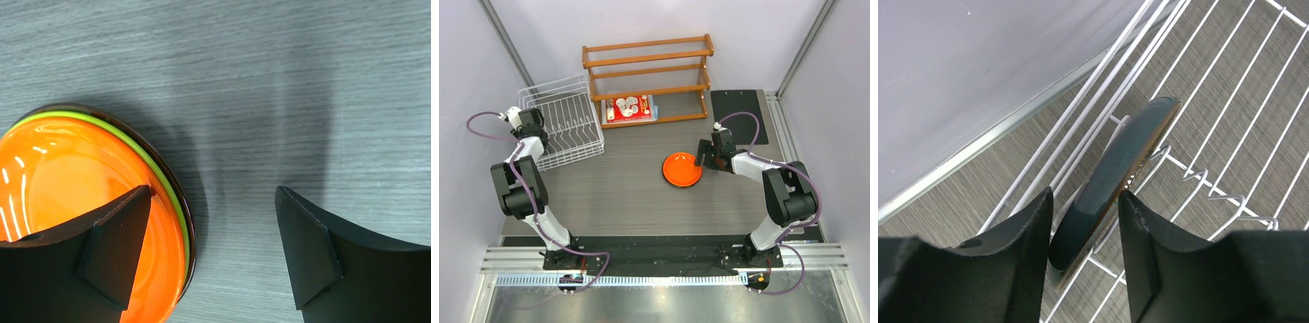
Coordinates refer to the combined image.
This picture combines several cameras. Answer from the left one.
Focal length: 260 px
Prompt: distance left right from fingers to the lime green plate at (x=161, y=178) in meters? Reply in plain English.
Response: Measured sideways from the fingers, the position of the lime green plate at (x=161, y=178) is 0.026 m to the left.

